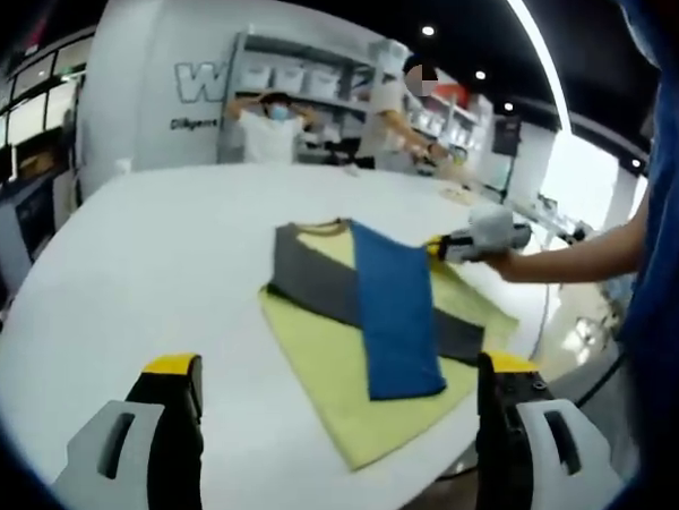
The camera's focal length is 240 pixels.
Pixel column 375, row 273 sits 0.40 m from the camera.
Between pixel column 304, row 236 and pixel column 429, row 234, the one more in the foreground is pixel column 304, row 236.
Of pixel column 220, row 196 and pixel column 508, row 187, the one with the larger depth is pixel column 508, row 187.
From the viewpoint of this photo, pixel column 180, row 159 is 2.04 m away.
